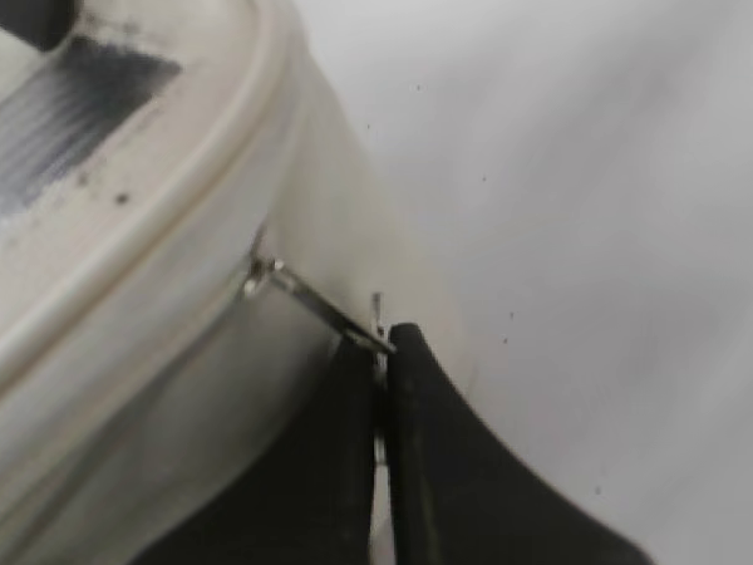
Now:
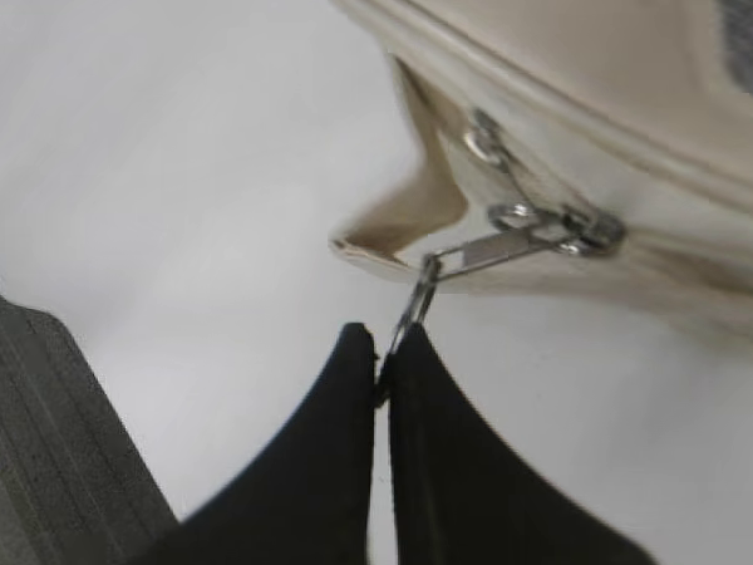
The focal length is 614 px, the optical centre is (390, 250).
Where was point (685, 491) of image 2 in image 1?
out of view
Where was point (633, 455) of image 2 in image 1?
out of view
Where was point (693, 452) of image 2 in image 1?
out of view
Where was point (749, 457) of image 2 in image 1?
out of view
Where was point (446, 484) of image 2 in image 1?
on the gripper
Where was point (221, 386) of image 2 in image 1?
out of view
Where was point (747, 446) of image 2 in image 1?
out of view
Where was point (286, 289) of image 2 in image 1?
out of view
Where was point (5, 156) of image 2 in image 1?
out of view
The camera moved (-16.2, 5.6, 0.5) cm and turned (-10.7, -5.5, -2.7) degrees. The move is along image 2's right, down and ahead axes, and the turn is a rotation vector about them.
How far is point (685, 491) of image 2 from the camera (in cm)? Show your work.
Same point in image 1: out of view, so can't triangulate
Estimated depth ≈ 15.1 cm
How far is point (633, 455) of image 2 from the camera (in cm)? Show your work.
Same point in image 1: out of view, so can't triangulate
Estimated depth ≈ 15.7 cm
